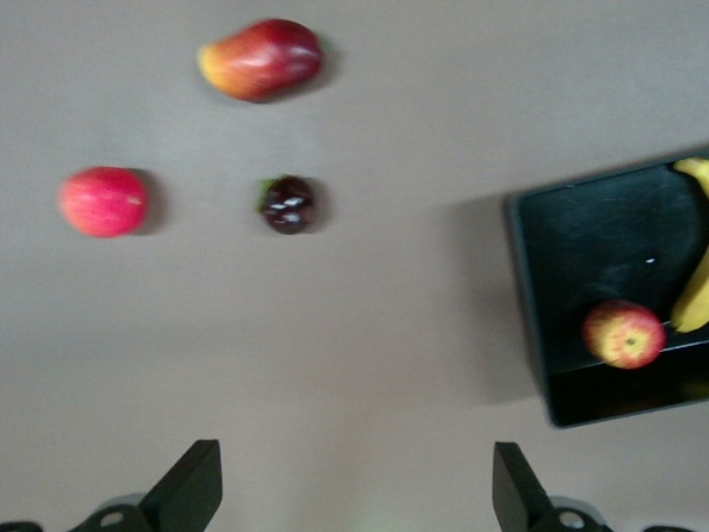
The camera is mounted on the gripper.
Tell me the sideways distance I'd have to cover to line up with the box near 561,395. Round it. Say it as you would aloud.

right by twenty-one centimetres

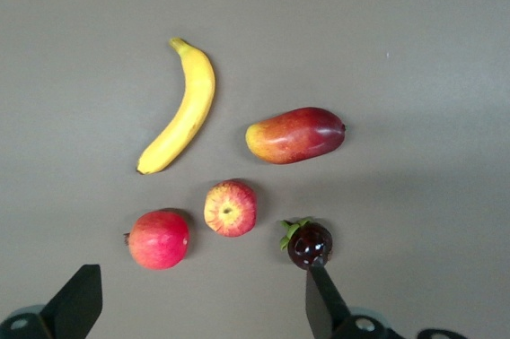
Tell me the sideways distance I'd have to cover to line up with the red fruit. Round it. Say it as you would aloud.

left by seven centimetres

